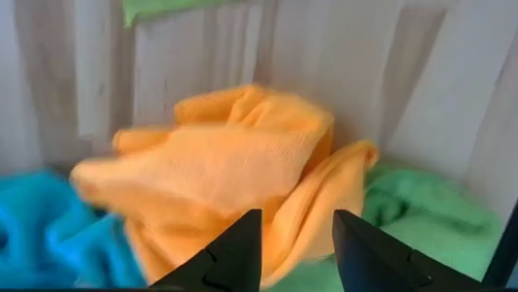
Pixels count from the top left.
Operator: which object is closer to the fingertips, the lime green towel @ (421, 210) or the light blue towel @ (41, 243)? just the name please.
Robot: lime green towel
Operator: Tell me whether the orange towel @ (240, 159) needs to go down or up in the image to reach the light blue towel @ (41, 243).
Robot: down
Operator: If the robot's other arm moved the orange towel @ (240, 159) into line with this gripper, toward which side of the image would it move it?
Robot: right
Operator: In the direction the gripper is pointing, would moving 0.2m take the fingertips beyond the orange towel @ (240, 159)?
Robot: Yes
